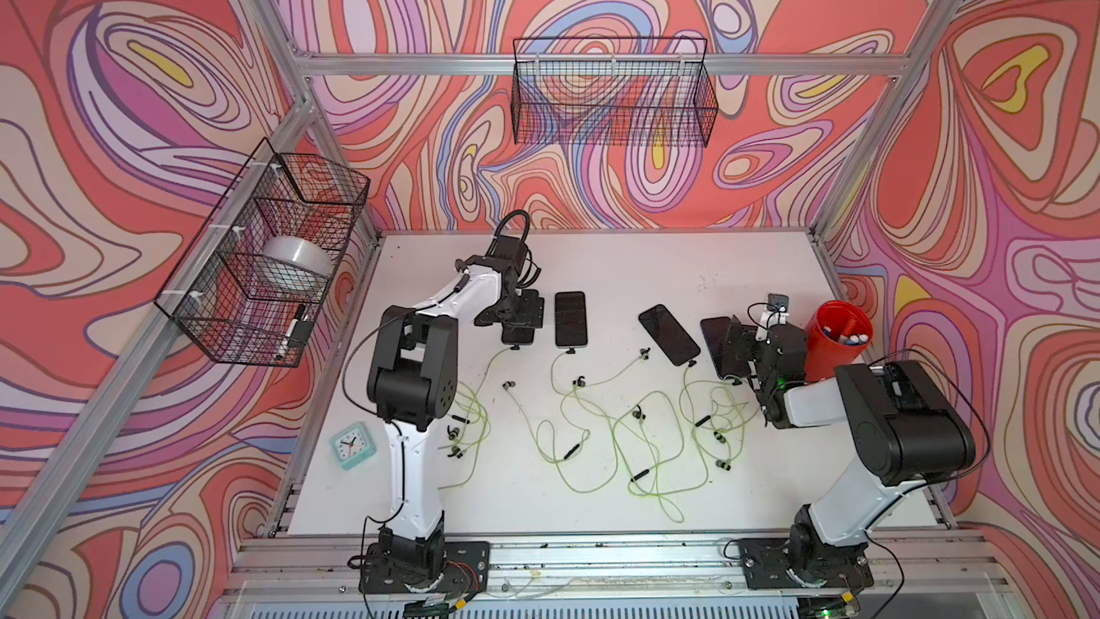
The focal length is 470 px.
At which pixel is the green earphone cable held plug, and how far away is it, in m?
(726, 465), 0.848 m
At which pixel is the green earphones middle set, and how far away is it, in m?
(650, 444), 0.878 m
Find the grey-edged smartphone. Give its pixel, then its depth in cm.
(569, 306), 107.5 cm
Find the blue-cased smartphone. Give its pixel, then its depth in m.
(715, 329), 1.037 m
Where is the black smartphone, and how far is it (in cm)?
(677, 345), 101.6 cm
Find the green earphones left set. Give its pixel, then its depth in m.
(590, 462), 0.863 m
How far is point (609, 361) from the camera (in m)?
0.992
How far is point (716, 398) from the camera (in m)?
0.935
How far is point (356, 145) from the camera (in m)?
1.062
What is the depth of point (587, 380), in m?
0.962
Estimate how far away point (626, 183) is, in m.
1.164
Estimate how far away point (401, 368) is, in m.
0.573
